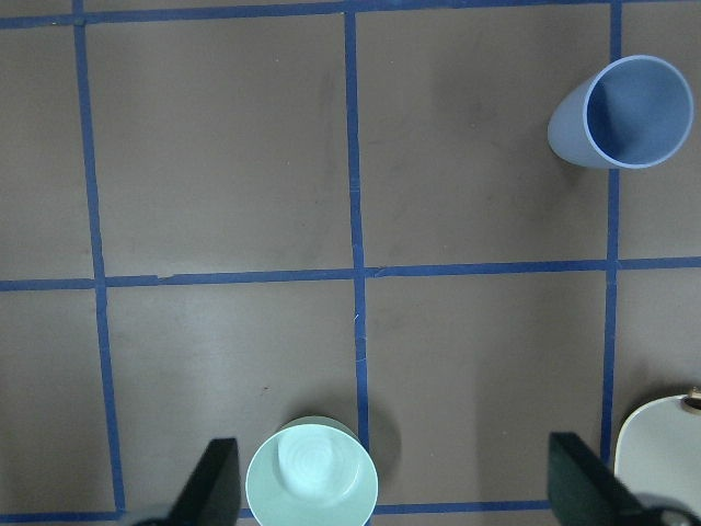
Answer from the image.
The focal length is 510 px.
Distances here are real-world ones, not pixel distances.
A straight line from the spot at (403,496) to the spot at (599,506) would be 17 in long.
The spot at (183,330) lies at roughly 19 in from the camera.
The distance between the lens and the spot at (530,309) is 19 in.
From the lens, the spot at (341,98) is about 18 in away.
